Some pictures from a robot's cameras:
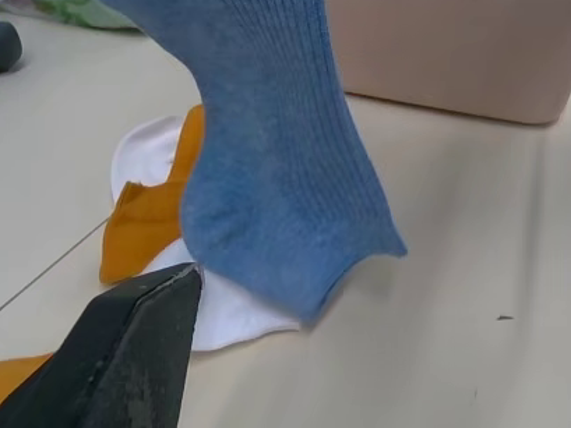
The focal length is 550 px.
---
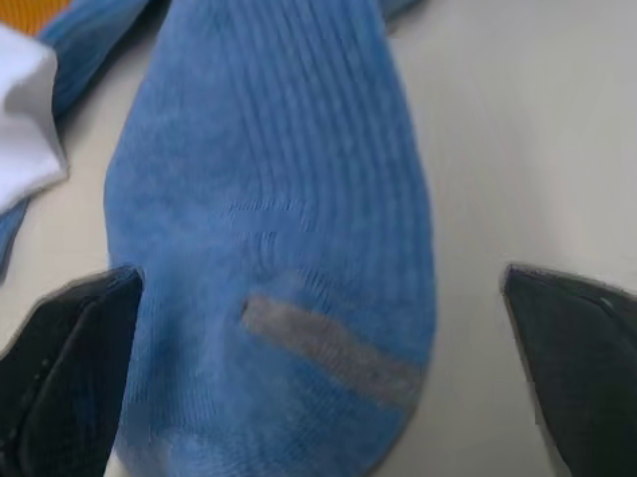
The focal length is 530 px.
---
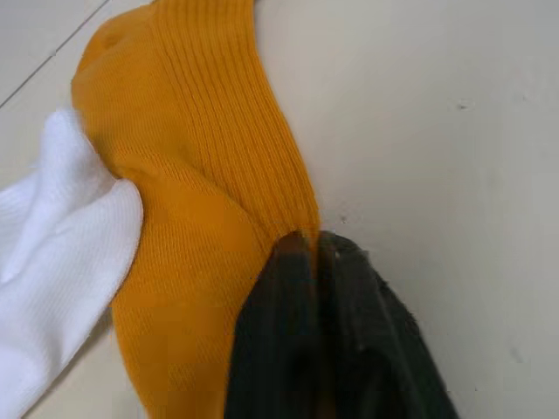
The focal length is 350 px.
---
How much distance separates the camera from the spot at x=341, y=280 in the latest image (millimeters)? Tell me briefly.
71 mm.
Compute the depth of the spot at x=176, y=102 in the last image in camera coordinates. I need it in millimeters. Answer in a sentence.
It's 120 mm away.
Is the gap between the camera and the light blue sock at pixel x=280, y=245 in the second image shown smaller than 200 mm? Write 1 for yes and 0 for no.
1
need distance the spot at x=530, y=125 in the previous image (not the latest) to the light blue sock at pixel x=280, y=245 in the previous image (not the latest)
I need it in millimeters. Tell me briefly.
Around 66 mm, point to point.
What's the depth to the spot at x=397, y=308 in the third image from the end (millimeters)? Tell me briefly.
About 254 mm.
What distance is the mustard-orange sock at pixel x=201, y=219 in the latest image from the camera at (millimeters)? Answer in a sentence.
The mustard-orange sock at pixel x=201, y=219 in the latest image sits about 101 mm away.
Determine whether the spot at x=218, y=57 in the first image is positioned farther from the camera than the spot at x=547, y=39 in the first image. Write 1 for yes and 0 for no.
0
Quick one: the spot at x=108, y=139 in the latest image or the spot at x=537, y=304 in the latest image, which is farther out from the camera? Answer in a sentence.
The spot at x=108, y=139 in the latest image sits farther back.
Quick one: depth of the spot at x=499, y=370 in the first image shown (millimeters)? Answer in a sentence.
It's 221 mm away.
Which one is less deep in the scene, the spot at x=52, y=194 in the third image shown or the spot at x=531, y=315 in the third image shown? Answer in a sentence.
It's the spot at x=531, y=315 in the third image shown.
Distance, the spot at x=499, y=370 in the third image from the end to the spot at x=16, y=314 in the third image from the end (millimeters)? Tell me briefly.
Looks like 224 mm.
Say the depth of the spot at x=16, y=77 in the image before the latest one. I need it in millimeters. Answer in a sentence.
It's about 160 mm away.
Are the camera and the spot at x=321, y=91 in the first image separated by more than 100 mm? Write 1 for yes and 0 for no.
1
